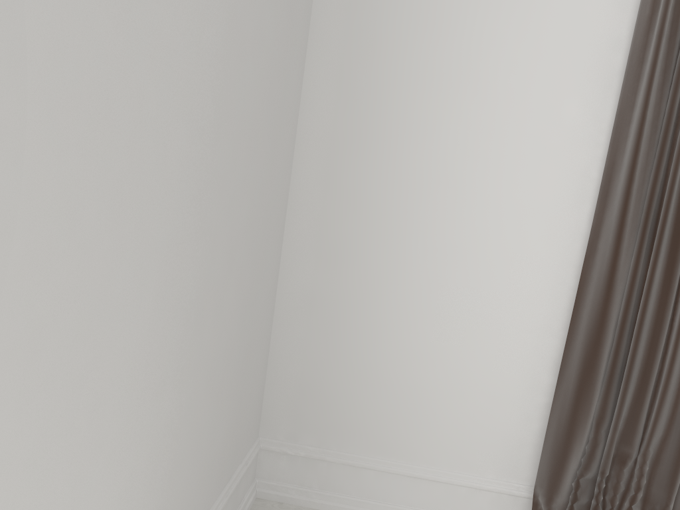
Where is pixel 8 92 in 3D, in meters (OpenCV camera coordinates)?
(-0.33, -0.16, 0.59)

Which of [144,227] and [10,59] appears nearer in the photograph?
[10,59]

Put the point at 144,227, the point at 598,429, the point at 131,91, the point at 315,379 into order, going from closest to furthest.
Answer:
the point at 131,91
the point at 144,227
the point at 598,429
the point at 315,379

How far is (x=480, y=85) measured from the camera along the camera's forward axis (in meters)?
1.89

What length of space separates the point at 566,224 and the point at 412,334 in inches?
24.1

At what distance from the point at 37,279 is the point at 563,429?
1.66 meters

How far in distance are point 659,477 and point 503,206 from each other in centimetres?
95

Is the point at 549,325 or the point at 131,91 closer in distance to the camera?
the point at 131,91

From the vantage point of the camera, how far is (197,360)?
4.24 ft

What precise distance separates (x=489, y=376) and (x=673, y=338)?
558 mm

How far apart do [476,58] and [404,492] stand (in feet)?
4.81

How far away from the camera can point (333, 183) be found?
6.46 ft

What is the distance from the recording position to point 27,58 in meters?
0.61

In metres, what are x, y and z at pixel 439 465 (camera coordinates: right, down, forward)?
(0.34, 0.72, 2.00)

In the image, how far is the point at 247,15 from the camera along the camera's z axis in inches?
50.8

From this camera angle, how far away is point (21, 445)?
27.4 inches

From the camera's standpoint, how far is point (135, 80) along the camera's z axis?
0.84 m

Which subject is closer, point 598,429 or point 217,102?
point 217,102

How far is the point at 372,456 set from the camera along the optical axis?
2028 mm

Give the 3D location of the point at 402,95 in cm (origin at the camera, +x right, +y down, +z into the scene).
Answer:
(20, -52, 192)

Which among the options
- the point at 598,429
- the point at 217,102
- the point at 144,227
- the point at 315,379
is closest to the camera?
the point at 144,227

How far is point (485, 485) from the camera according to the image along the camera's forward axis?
198 centimetres

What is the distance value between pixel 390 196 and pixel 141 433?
45.8 inches
